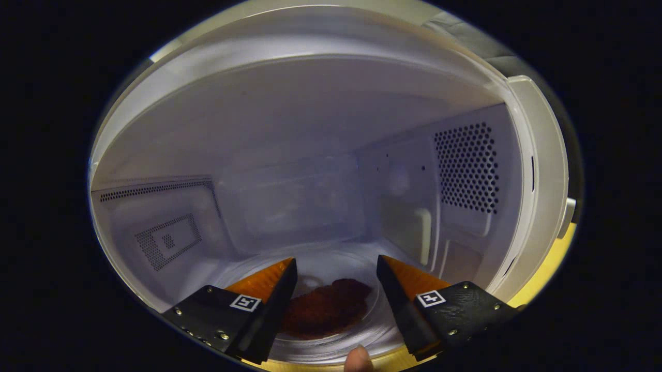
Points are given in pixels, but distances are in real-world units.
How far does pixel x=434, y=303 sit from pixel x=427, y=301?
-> 0.4 cm
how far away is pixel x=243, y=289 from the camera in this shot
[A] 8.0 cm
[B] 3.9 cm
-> A
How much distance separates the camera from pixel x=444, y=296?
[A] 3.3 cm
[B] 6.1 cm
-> B
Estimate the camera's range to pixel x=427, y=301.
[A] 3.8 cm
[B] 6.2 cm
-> B
